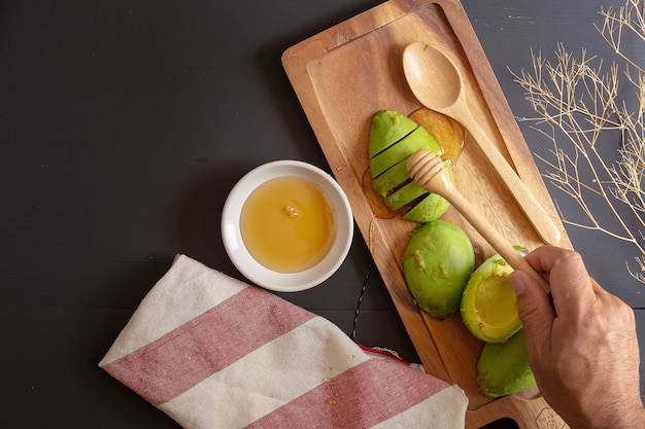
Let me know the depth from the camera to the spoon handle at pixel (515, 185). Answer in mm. About 739 millimetres
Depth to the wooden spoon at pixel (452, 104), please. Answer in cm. About 74.3 centimetres
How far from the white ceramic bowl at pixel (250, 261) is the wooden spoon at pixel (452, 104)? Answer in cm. About 20.7 centimetres
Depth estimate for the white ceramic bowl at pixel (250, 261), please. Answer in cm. About 72.5 centimetres
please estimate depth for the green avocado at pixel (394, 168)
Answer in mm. About 721 millimetres
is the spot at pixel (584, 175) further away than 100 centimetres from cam No
